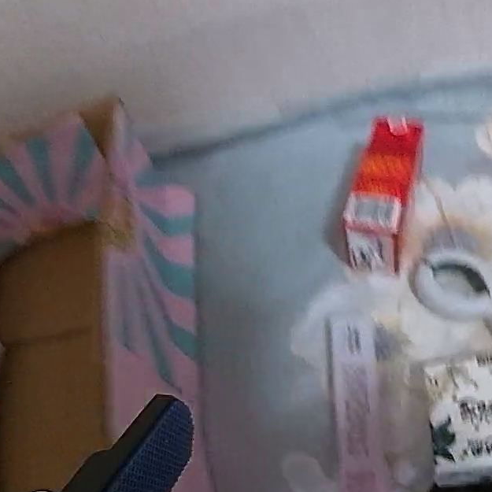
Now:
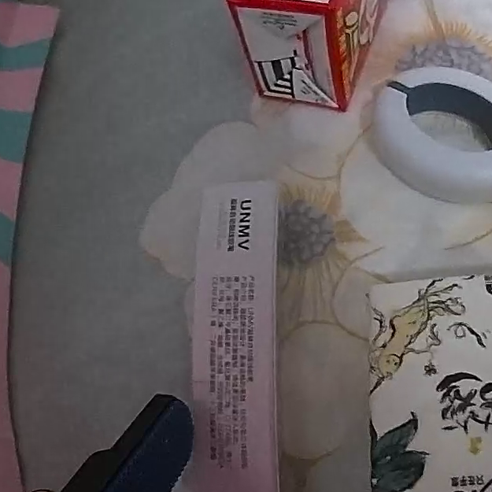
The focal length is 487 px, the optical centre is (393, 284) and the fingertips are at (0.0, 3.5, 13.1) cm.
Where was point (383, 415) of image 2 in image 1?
[436, 419]
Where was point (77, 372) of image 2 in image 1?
[257, 421]
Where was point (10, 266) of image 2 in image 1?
[198, 362]
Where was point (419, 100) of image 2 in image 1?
[438, 269]
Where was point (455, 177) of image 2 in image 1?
[459, 310]
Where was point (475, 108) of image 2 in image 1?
[468, 273]
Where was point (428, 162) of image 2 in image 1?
[445, 304]
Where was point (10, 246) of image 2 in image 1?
[196, 350]
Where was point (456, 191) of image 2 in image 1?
[460, 317]
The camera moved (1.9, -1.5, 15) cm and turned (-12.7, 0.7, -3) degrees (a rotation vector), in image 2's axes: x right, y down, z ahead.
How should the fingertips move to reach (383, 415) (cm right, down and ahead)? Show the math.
Match in image 1: (436, 419)
Lens distortion: small
With the camera's turn undone = (436, 419) rotated by (12.7, -0.7, 3) degrees = (424, 310)
Parallax in y = 310 - 415 = -105 px
Pixels from centre = 310 - 284 = 26 px
Depth = (focal length · move down - pixels from centre · move ahead) / parallax = (487 · (-1.5) - 26 · 15) / (-105) = (-730.5 - 390) / (-105) = -1120.5 / (-105) = 10.7 cm
Right of the camera = (x - centre x) · depth / focal length = (383 - 393) · 10.7 / 487 = -0.2 cm
Down from the camera = (y - centre y) · depth / focal length = (415 - 284) · 10.7 / 487 = 2.9 cm
From the fingertips = (right, down, depth) - fingertips = (-0.2, 2.9, 10.7) - (0.0, 3.5, 13.1) = (-0.2, -0.6, -2.4) cm
Is that point where the fingertips would close? maybe
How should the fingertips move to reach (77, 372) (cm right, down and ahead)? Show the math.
Match in image 1: (257, 421)
Lens distortion: too large to triangulate
Depth by eye ≈ 14.0 cm
Right of the camera ≈ -10.9 cm
Down from the camera ≈ 3.0 cm
From the fingertips = (right, down, depth) - fingertips = (-10.9, 3.0, 14.0) - (0.0, 3.5, 13.1) = (-10.9, -0.5, 0.9) cm
Is that point where the fingertips would close? no
